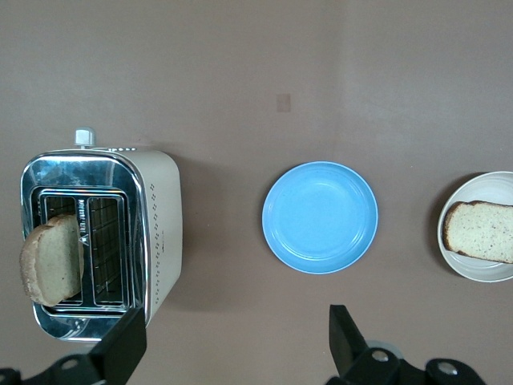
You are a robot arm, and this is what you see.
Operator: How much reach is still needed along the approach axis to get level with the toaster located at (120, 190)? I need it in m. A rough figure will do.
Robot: 0.21 m
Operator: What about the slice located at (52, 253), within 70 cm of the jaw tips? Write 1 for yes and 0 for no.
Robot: 1
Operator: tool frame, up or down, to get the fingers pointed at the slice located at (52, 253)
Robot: down
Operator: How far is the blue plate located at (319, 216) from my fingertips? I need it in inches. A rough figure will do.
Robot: 16 in
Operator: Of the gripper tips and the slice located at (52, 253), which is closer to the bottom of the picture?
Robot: the gripper tips
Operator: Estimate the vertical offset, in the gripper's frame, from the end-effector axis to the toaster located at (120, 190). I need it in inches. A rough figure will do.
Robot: 2 in up
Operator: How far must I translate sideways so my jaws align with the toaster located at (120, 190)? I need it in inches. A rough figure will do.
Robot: 6 in to the left
